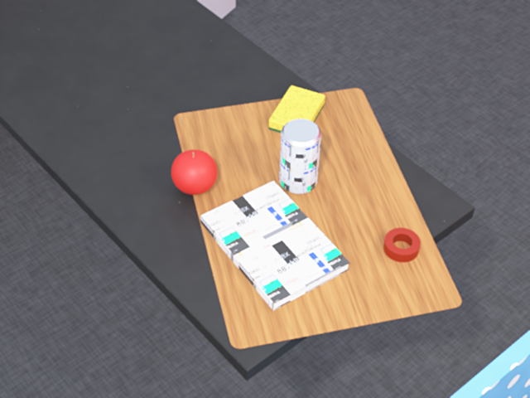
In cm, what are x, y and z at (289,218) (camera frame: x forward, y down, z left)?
(152.3, 3.2, -4.1)

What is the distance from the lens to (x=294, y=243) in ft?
4.876

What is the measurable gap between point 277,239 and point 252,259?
0.195ft

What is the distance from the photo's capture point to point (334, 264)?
4.781 feet

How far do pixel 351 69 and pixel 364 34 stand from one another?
0.684 ft

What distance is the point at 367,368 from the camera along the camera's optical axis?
2.365 metres

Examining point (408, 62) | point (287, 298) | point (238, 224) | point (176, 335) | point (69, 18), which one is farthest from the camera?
point (408, 62)

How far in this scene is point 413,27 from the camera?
132.21 inches

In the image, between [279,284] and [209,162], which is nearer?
[279,284]

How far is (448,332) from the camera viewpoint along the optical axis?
2.447 m

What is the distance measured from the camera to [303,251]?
147.5 centimetres

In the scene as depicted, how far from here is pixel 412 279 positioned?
4.794ft

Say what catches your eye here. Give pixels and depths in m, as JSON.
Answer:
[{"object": "can", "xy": [300, 156], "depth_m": 1.512}]

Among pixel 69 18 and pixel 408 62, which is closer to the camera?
pixel 69 18

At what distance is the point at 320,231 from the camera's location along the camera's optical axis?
150.4cm

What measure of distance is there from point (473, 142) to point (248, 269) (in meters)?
1.681

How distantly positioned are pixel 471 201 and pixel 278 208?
1375 millimetres

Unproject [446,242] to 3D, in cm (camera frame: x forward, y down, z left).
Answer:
(266.0, 12.6, -52.8)
